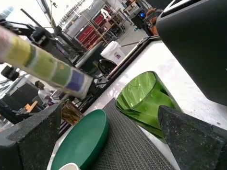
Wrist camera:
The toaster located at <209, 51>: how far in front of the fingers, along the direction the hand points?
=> 7.9 centimetres
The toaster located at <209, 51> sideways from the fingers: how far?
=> right by 11.7 centimetres
